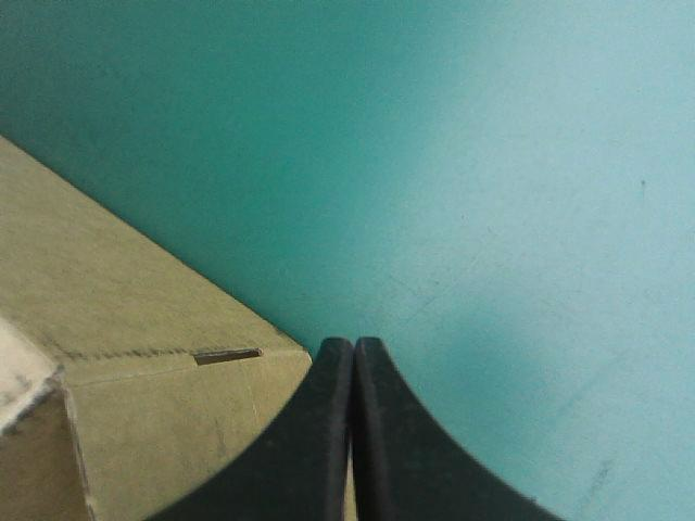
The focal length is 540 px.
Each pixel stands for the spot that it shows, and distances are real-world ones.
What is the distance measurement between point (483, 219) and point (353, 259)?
77mm

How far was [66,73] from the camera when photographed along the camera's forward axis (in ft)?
1.20

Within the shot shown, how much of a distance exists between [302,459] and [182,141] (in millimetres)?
300

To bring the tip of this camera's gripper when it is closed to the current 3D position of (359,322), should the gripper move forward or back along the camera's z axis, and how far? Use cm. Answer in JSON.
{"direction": "forward", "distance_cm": 18.2}

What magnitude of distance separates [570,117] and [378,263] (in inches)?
5.24

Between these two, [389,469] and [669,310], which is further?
[669,310]

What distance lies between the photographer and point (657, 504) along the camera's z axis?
259mm

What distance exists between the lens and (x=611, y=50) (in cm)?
29.9

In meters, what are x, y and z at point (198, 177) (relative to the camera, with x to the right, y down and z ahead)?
(-0.093, -0.036, 0.336)

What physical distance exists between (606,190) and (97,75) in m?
0.32

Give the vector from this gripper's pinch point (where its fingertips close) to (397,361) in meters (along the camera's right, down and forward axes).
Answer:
(0.027, 0.038, 0.174)

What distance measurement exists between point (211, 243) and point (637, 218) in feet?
0.79

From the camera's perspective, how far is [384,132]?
319 millimetres

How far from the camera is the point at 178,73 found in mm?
349

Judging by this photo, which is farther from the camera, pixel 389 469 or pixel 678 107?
pixel 678 107

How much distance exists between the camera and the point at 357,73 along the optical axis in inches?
12.90

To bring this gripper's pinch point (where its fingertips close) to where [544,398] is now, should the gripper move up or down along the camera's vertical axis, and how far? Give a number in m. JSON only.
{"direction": "down", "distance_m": 0.052}

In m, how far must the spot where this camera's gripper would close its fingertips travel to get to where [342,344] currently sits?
0.01

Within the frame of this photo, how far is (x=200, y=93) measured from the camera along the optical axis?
34.4cm

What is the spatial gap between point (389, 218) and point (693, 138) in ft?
0.54

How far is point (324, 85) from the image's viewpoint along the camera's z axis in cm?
33.0

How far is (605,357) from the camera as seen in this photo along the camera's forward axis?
27.5 centimetres

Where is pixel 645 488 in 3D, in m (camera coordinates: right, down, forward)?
(0.144, 0.123, 0.261)

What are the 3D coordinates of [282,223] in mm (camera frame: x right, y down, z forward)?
(-38, -7, 321)

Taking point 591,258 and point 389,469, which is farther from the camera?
point 591,258
